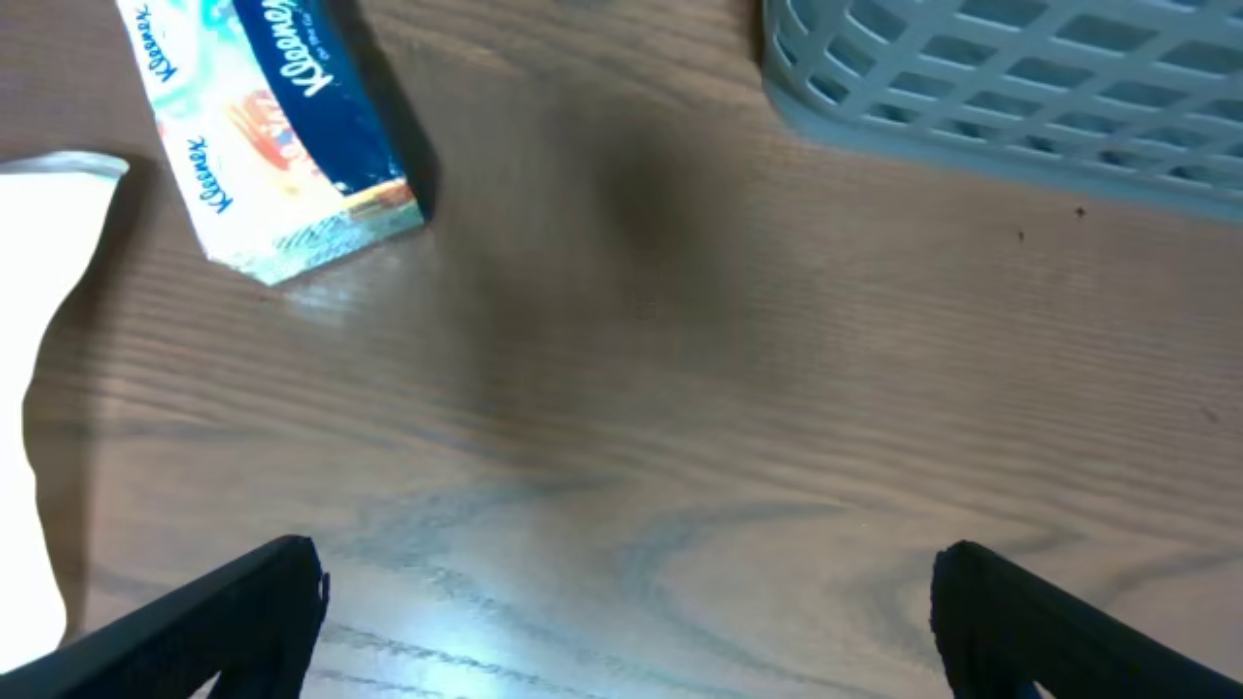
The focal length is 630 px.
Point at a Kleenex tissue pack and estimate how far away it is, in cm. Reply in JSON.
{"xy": [292, 175], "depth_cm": 22.4}
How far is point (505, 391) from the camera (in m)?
0.274
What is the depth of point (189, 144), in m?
0.222
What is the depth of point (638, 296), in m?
0.289
